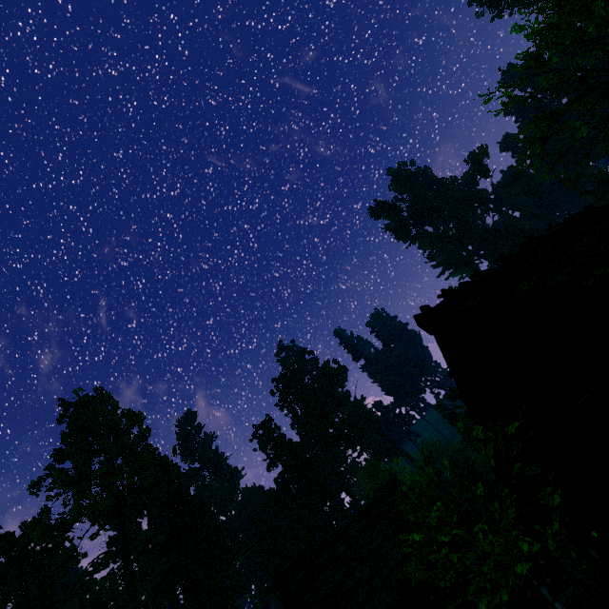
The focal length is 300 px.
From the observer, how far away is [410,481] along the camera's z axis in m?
8.04

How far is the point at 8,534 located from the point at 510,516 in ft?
224

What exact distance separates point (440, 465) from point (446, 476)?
2.09 metres

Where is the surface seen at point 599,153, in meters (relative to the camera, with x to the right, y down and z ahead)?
(68.13, -34.89, 70.44)

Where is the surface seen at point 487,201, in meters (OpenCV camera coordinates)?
(44.37, -25.01, 73.75)

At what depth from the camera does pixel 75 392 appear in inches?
2151

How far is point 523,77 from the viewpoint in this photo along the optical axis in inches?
671

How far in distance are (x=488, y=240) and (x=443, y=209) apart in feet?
43.0

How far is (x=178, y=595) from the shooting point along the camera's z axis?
1660 inches

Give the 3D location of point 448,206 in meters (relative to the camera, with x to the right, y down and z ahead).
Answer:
(33.44, -22.62, 70.62)

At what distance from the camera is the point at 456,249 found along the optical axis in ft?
262

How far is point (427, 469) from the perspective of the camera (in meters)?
7.95

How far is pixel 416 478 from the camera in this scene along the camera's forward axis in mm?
8016

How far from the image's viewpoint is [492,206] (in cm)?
7162

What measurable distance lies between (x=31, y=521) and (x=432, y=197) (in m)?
101

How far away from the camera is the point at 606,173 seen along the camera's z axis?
168ft
